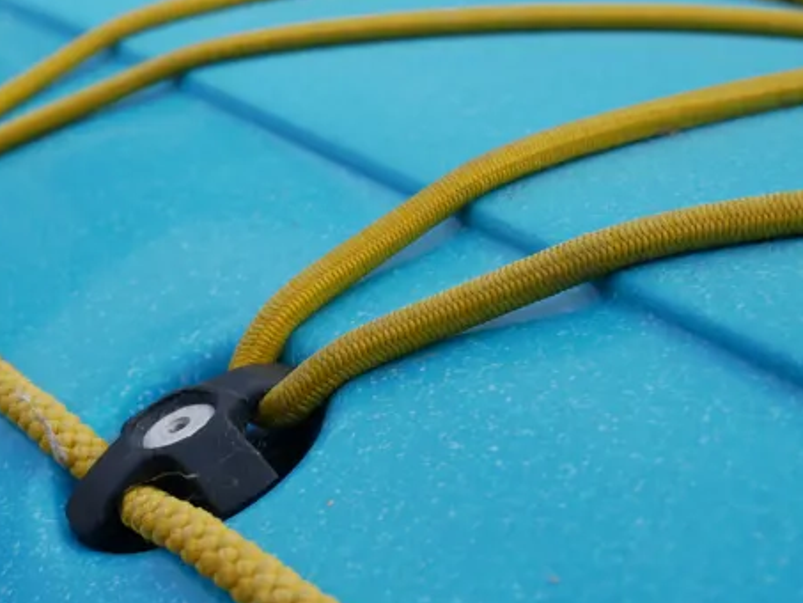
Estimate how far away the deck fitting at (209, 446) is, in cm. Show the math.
Opposite edges: (73, 535), (322, 410)
Physical size ≈ 3.8 cm
Apparent size = √((322 - 73)² + (535 - 410)²) = 279 px
Focal length ≈ 1800 px
Distance = focal length × physical size / apparent size = 1800 × 3.8 / 279 = 24.5 cm
